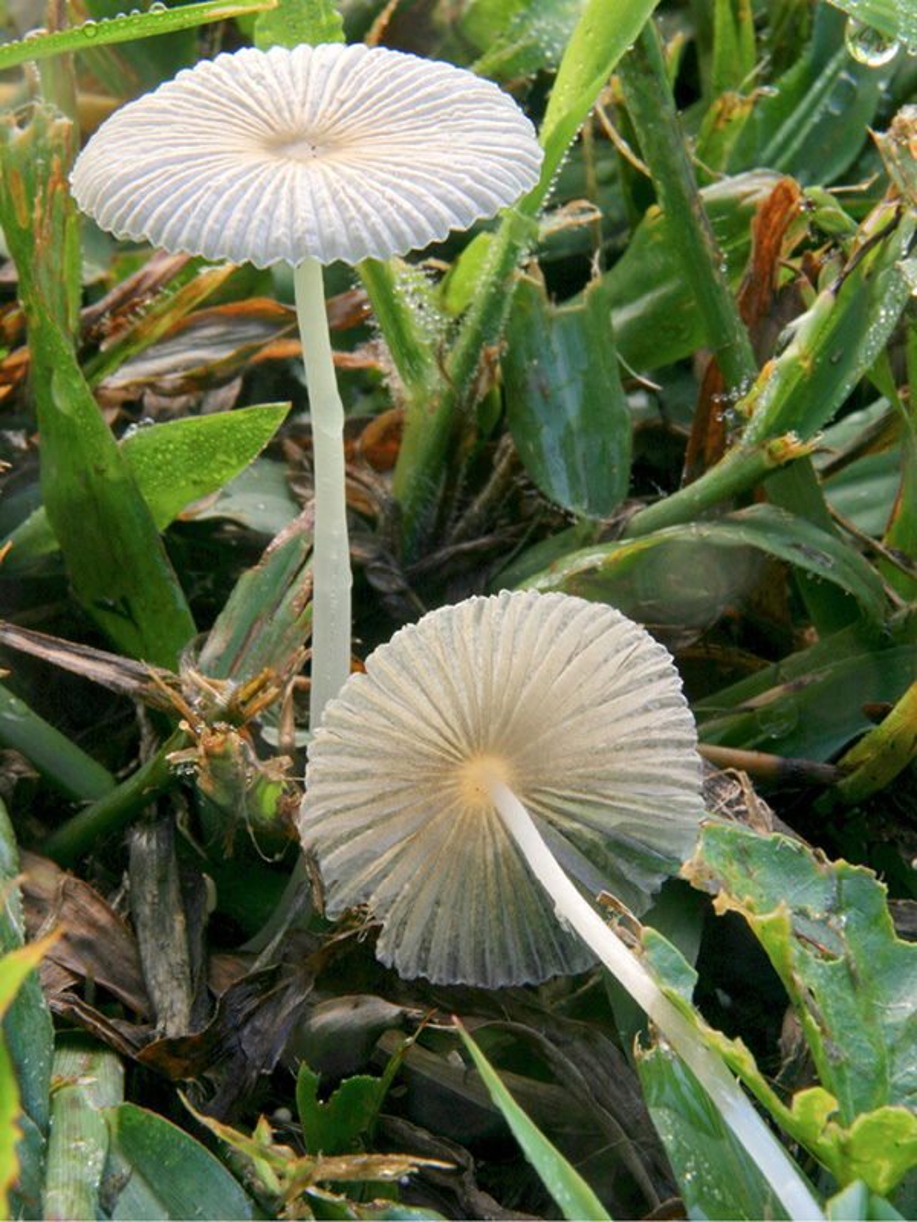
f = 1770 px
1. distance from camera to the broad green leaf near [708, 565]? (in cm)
11.3 cm.
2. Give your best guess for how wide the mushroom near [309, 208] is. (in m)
0.023 m.
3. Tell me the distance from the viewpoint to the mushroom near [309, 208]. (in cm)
8.8 cm.
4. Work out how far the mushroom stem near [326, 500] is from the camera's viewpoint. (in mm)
101 mm.
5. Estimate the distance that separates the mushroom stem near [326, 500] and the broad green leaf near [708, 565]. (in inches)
1.0 in.
